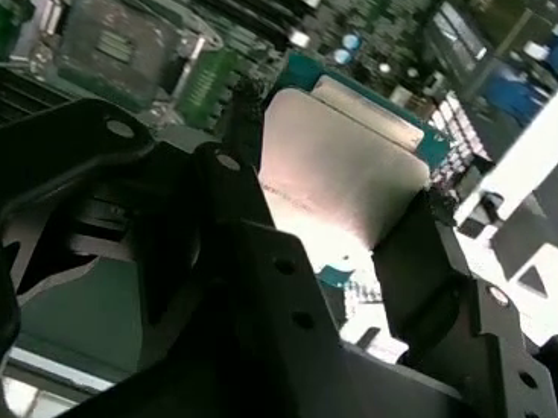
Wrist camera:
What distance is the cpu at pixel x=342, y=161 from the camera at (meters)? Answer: 0.145 meters.
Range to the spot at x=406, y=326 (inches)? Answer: 5.2 inches.
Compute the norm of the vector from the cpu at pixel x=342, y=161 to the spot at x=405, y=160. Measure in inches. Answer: 0.6 inches.
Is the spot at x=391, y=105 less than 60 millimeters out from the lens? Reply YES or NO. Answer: NO.
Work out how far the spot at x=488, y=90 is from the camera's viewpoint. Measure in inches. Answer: 9.0 inches.
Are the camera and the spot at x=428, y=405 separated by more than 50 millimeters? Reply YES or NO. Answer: YES.
